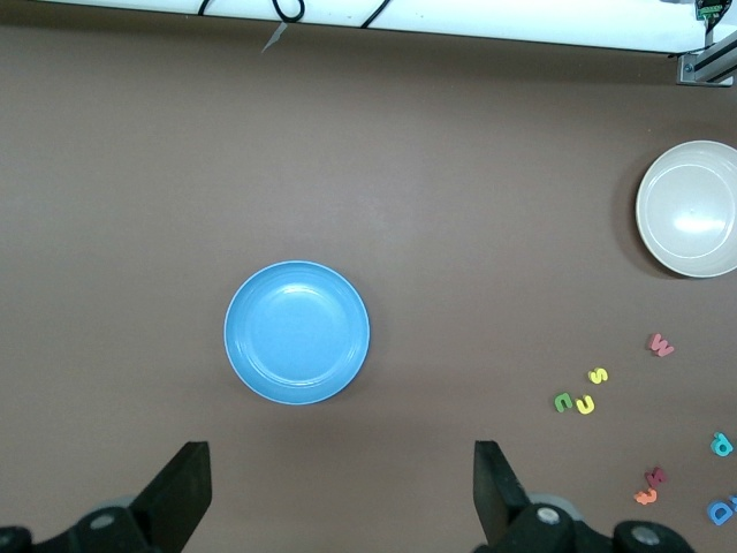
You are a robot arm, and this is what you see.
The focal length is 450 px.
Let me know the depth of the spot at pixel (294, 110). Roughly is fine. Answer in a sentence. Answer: The camera sees the spot at pixel (294, 110) at a depth of 630 millimeters.
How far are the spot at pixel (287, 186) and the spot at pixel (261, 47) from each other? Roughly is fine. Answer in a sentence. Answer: A straight line from the spot at pixel (287, 186) to the spot at pixel (261, 47) would be 199 millimeters long.
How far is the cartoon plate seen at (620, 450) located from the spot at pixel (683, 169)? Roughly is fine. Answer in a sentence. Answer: I don't see the cartoon plate anywhere in the frame.
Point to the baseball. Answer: I can't tell, because I don't see any baseball.
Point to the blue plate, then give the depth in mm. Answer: (296, 333), 628 millimeters
